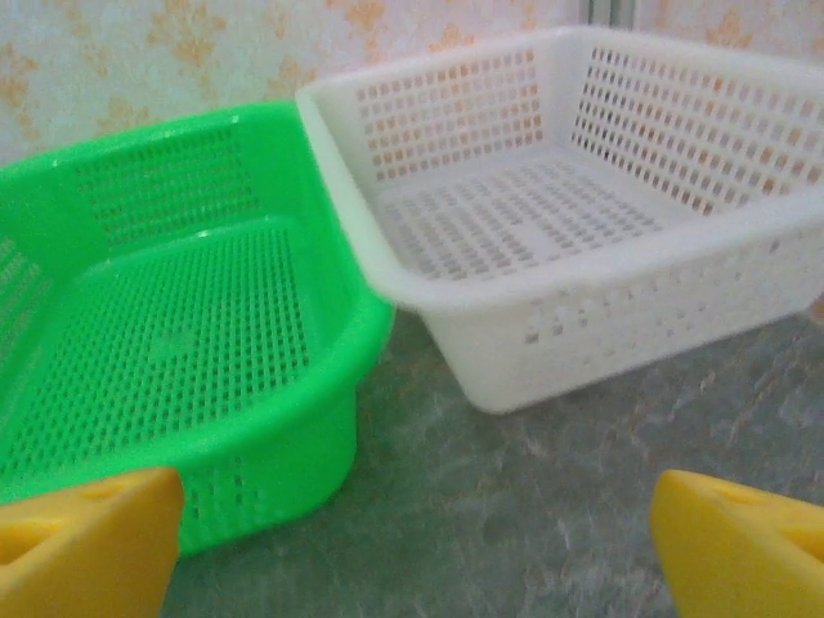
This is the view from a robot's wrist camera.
In standard image coordinates, is the x value of the green basket near x=193, y=322 greater than half the image width? no
If the camera pans steadily, which direction, right or left, makes the green basket near x=193, y=322 drop out of view soonest? right
